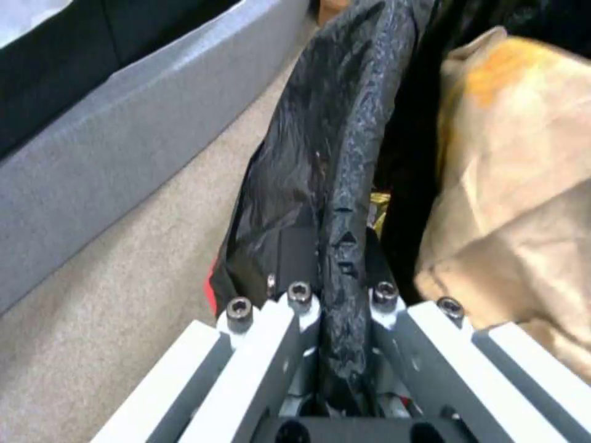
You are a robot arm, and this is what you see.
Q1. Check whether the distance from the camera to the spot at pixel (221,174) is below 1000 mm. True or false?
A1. true

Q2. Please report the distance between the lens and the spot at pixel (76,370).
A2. Estimated at 427 mm.

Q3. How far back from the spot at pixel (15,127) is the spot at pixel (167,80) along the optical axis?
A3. I'd say 147 mm.

